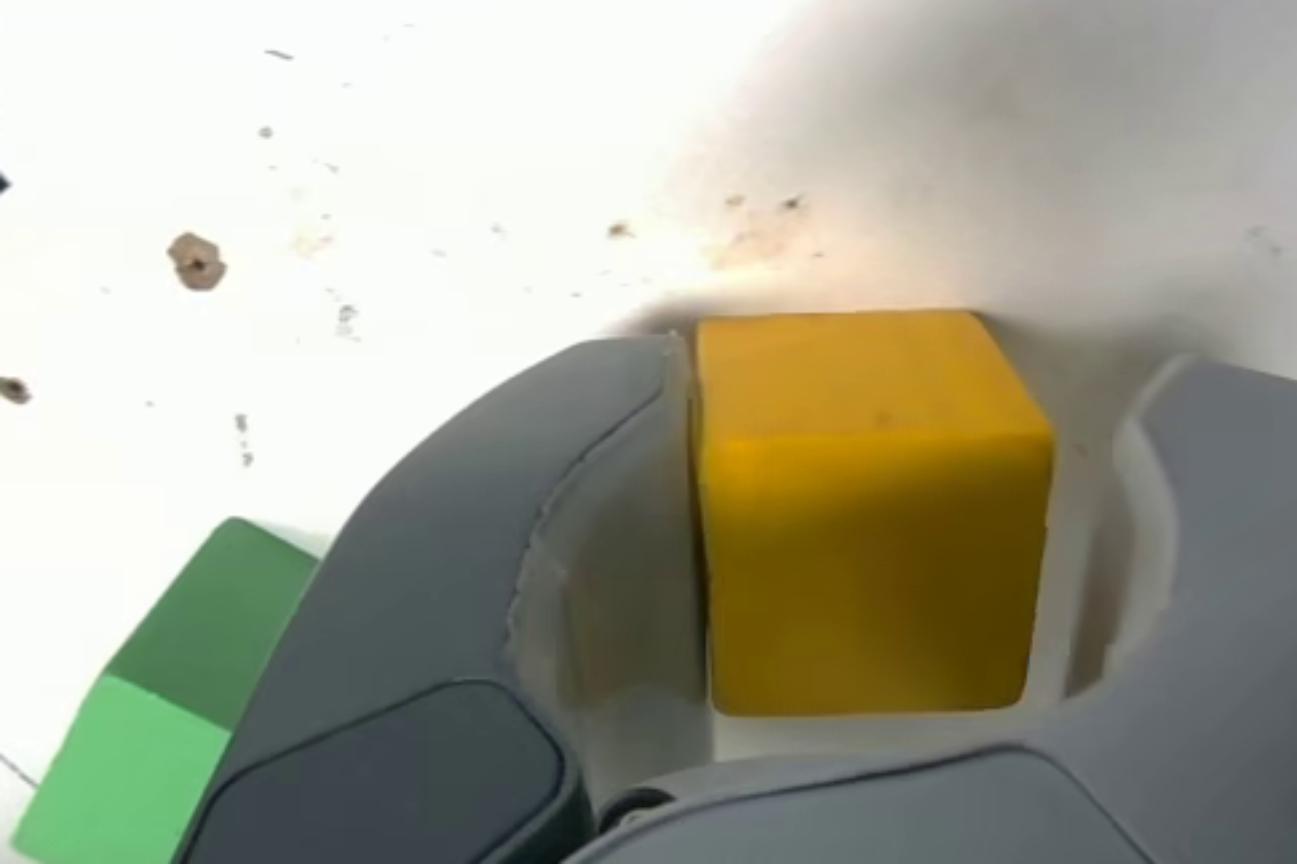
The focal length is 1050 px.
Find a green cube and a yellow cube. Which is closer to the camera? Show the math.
Green cube: at (161, 710), depth: about 13.5 cm
Yellow cube: at (870, 509), depth: about 11.5 cm
Compare the depths: 11.5 < 13.5
Answer: yellow cube
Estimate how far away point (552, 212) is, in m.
0.145
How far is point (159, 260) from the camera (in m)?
0.149
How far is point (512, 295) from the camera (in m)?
0.150
